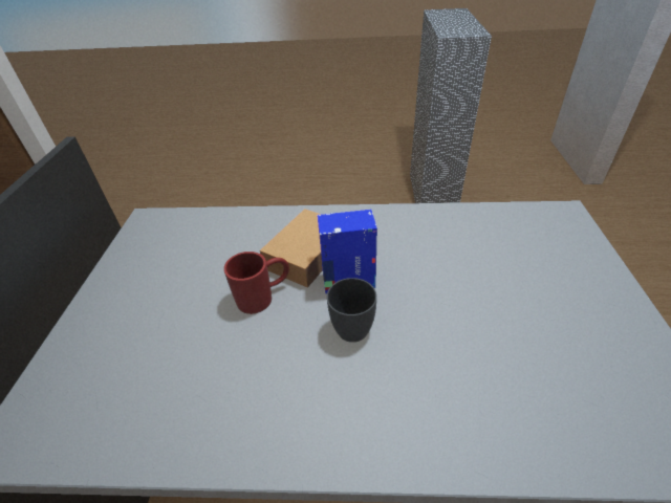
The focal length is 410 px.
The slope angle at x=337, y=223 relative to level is 0°.
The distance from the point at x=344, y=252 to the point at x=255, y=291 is 167 millimetres.
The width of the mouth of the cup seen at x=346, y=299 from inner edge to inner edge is 75 millimetres.
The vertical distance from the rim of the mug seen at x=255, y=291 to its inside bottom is 83 millimetres.
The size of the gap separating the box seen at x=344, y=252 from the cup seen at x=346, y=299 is 49 millimetres.
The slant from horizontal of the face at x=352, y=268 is 90°.
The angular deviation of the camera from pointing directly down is 48°.
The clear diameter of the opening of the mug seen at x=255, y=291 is 64 millimetres.
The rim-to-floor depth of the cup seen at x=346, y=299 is 80 millimetres.
